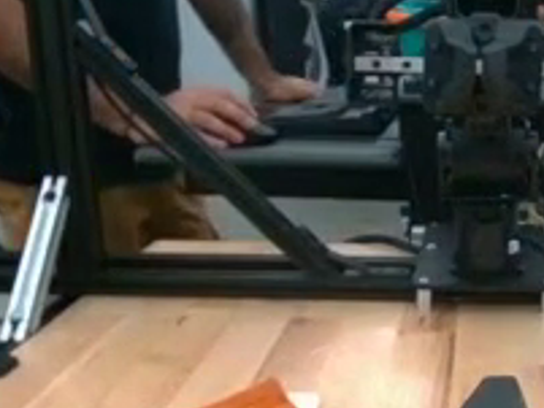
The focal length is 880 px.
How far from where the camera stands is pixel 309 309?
0.757 metres

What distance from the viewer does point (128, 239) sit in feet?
3.182

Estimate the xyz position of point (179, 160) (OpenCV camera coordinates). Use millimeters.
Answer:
(-75, -36, 794)

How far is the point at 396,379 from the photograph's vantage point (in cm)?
60.7

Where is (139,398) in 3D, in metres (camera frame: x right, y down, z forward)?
(-0.086, 0.132, 0.608)

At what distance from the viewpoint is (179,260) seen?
0.862 m

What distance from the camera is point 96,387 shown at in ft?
2.064

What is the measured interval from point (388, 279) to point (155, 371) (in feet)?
0.758

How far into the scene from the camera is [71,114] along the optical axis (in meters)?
0.805

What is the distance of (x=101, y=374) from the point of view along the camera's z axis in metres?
0.650

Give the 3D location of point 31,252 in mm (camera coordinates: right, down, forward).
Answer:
(-196, 43, 783)

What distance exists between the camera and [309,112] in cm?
124.0

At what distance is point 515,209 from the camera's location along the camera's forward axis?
746mm
